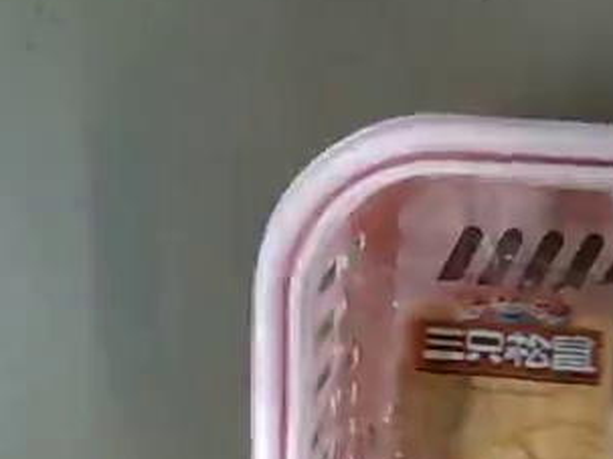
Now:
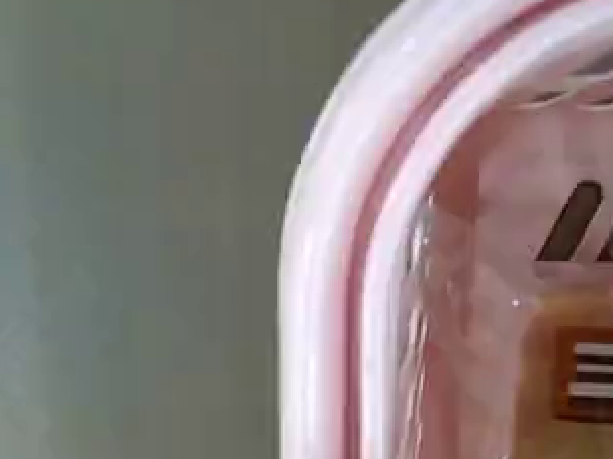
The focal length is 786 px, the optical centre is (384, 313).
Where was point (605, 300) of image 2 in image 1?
[447, 303]
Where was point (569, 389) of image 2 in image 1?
[423, 354]
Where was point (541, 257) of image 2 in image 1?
[442, 276]
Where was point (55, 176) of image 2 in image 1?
[114, 215]
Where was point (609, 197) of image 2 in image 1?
[487, 237]
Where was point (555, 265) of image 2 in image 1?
[451, 282]
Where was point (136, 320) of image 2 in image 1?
[166, 313]
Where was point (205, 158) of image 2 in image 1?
[216, 205]
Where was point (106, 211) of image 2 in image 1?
[148, 239]
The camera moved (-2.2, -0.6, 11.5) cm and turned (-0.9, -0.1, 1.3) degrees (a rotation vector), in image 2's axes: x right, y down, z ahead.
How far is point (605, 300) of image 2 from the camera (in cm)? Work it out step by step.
Match in image 1: (447, 303)
Lens distortion: small
Corrected for the turn = (447, 303) rotated by (0.9, 0.1, -1.3) degrees = (448, 289)
Shift in x = 448 − 605 = -157 px
Pixels from centre = 448 − 384 = 64 px
Depth = (focal length × move right − pixels from centre × move ahead) / shift = (786 × (-2.2) − 64 × 11.5) / (-157) = (-1729.2 − 736) / (-157) = -2465.2 / (-157) = 15.7 cm
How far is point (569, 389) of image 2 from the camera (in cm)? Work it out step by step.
Match in image 1: (423, 354)
Lens distortion: small
Corrected for the turn = (423, 354) rotated by (0.9, 0.1, -1.3) degrees = (425, 341)
Shift in x = 425 − 569 = -144 px
Pixels from centre = 425 − 384 = 41 px
Depth = (focal length × move right − pixels from centre × move ahead) / shift = (786 × (-2.2) − 41 × 11.5) / (-144) = (-1729.2 − 471.5) / (-144) = -2200.7 / (-144) = 15.3 cm
